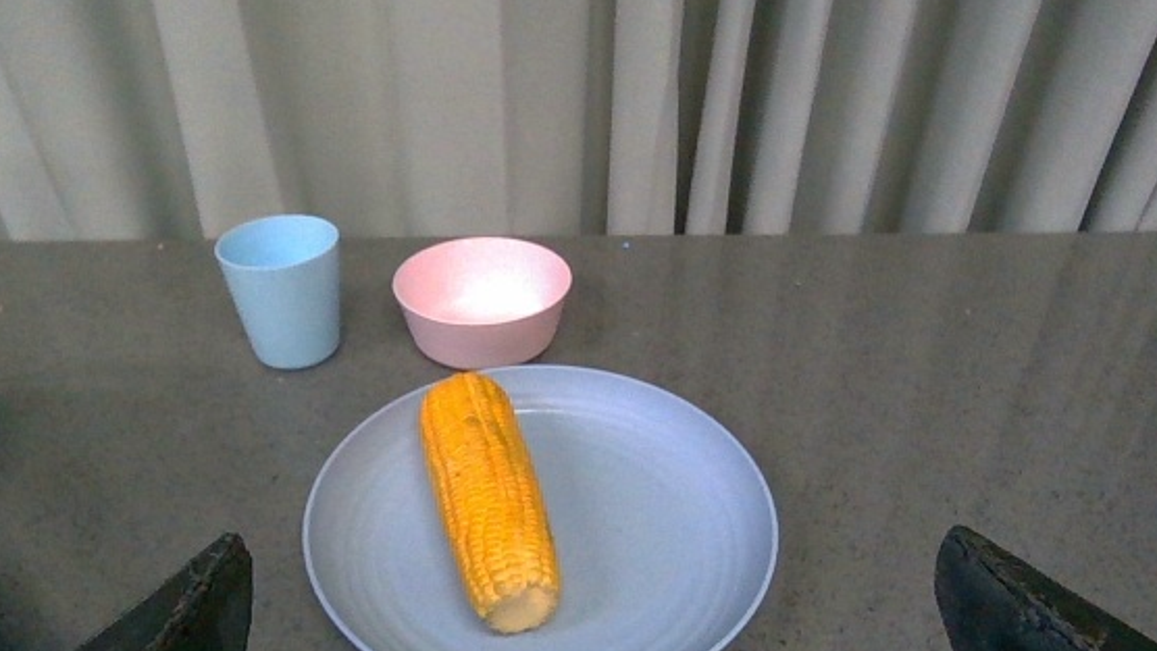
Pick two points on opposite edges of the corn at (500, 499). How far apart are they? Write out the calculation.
True size ≈ 4.6 cm
Endpoints: (442, 516), (541, 488)
Apparent size = √((541 − 442)² + (516 − 488)²) = 103 px
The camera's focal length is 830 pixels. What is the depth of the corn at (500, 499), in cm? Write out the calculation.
Distance = focal length × true size / apparent size = 830 × 4.6 / 103 = 37.1 cm
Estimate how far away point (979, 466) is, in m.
0.46
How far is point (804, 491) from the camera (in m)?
0.44
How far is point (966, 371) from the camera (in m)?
0.54
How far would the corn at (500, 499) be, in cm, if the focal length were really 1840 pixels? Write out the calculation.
Distance = focal length × true size / apparent size = 1840 × 4.6 / 103 = 82.2 cm
